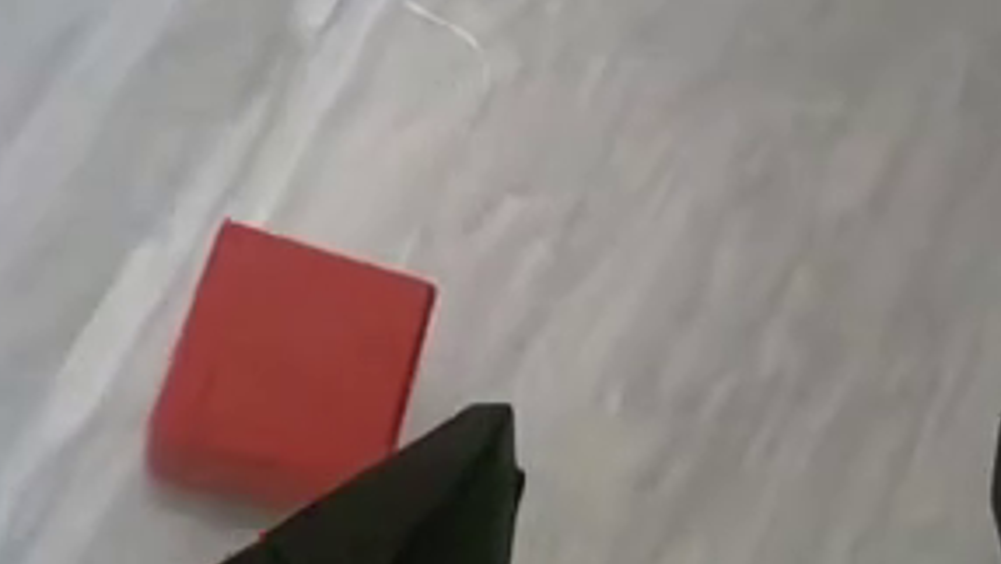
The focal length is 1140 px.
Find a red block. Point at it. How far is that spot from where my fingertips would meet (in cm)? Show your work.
Where the fingertips would meet: at (738, 473), depth ≈ 11.0 cm
Red block: at (299, 355), depth ≈ 14.3 cm
Forward = object depth − fingertip depth = 14.3 − 11.0 = 3.3 cm
Right of the fingertips ≈ -5.2 cm
Down from the fingertips ≈ -0.9 cm
Straight-line distance = √(forward² + right² + down²) = √(3.3² + (-5.2)² + (-0.9)²) = 6.2 cm
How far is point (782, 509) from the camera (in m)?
0.197
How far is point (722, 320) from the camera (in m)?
0.204
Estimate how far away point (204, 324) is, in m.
0.139
